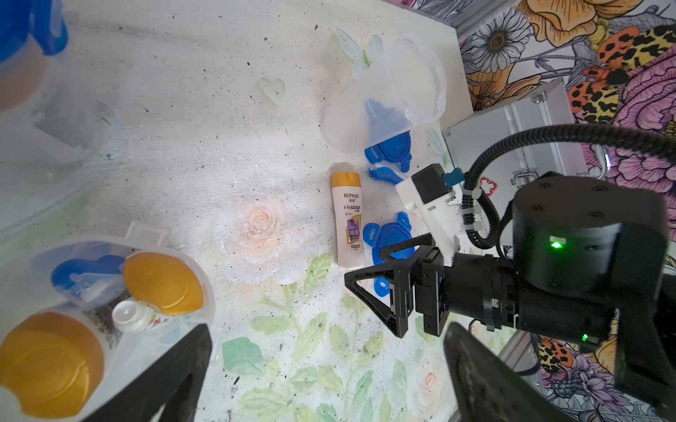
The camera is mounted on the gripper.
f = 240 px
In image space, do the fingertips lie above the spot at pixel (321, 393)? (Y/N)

Y.

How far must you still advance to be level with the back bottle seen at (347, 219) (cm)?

20.0 cm.

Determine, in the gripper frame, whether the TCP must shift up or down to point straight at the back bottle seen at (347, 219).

Down.

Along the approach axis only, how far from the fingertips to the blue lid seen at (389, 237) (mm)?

238 mm.

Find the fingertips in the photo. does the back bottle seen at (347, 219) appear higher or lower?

Higher.

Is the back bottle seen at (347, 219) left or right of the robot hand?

Right.

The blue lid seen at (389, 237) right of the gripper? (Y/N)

Y.

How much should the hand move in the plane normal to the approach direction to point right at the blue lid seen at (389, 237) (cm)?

Right by 9.0 cm; down by 11.7 cm.

